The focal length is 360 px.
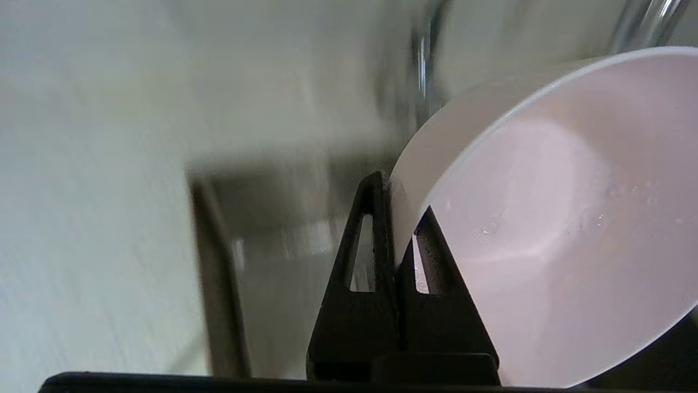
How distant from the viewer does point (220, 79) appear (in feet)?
1.450

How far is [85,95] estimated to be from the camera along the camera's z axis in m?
0.400

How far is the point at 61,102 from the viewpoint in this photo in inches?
15.49
